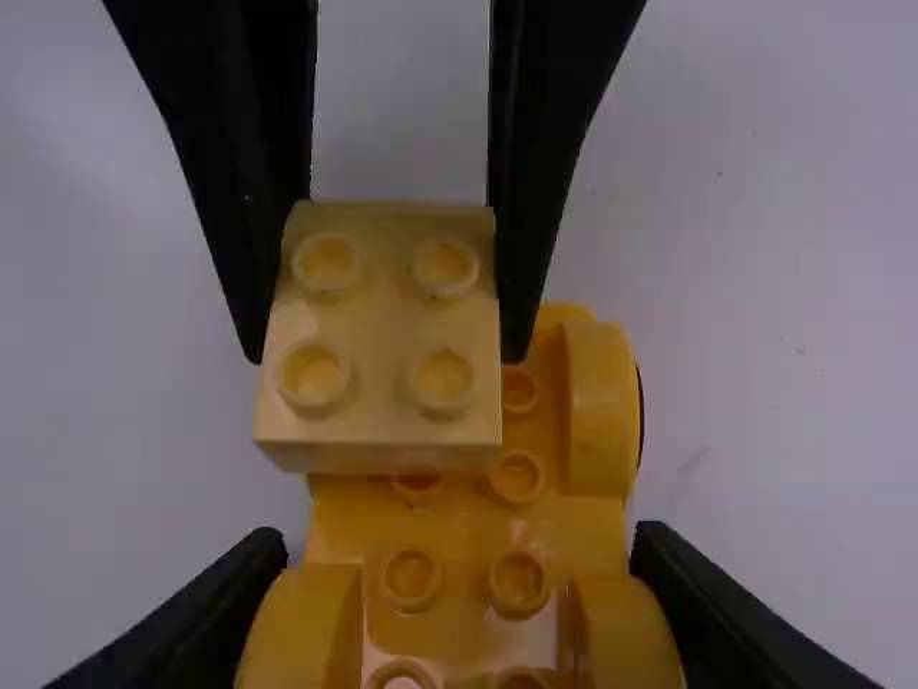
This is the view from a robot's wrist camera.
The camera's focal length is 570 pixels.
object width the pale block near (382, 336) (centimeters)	3.1
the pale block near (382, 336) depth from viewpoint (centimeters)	7.7
